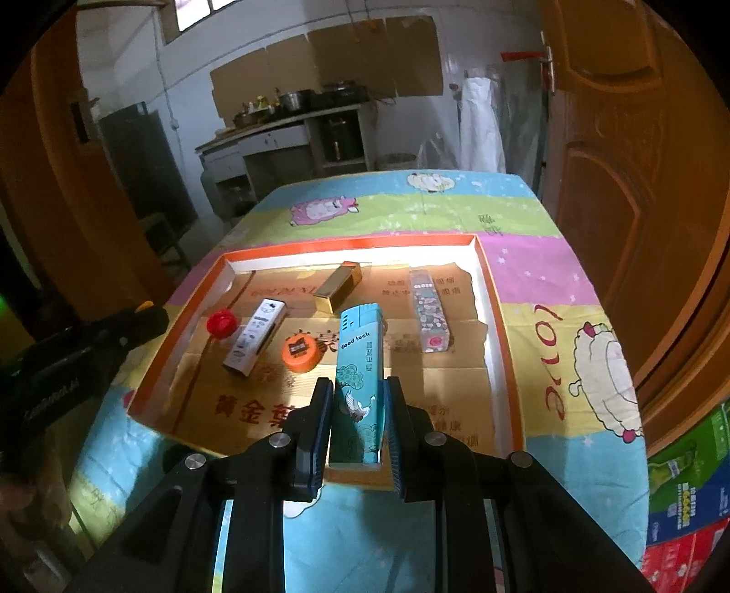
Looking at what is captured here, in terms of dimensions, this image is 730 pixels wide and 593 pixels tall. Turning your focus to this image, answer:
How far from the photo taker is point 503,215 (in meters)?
0.35

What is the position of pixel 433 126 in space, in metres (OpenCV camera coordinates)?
(0.528, -1.341, 1.659)

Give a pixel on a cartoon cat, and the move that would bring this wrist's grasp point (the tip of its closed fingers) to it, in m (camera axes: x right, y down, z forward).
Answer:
(256, 336), offset (-0.090, -0.016, 0.101)

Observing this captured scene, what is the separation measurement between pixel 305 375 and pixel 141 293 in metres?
0.28

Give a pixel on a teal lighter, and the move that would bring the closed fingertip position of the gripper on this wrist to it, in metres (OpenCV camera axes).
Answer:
(358, 383), offset (-0.002, -0.005, -0.009)

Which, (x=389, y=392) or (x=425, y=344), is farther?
(x=425, y=344)

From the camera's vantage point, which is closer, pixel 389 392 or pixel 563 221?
pixel 389 392

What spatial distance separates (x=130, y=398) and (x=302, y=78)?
2.24 meters

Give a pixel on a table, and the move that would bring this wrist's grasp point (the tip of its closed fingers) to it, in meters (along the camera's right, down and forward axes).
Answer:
[539,215], offset (0.267, -0.183, 0.212)

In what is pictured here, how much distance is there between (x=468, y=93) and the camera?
37.46 inches

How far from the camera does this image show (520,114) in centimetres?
106.6

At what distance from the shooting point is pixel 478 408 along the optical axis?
171mm

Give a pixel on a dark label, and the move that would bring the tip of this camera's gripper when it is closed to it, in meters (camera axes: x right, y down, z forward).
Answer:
[300, 351], offset (-0.047, -0.006, 0.082)

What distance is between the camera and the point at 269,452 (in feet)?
0.24

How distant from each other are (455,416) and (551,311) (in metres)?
0.14

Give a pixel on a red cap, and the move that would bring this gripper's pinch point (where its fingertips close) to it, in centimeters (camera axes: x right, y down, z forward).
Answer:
(222, 323), offset (-13.4, -2.6, 12.2)

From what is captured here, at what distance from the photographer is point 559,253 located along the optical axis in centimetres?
27.3

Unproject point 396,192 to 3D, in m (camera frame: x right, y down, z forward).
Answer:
(0.061, -0.201, 0.439)

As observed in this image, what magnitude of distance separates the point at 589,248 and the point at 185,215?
3.17m

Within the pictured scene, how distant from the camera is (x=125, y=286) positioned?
272 mm

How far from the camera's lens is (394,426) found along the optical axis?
8.6 centimetres

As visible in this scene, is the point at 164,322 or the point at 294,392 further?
the point at 294,392
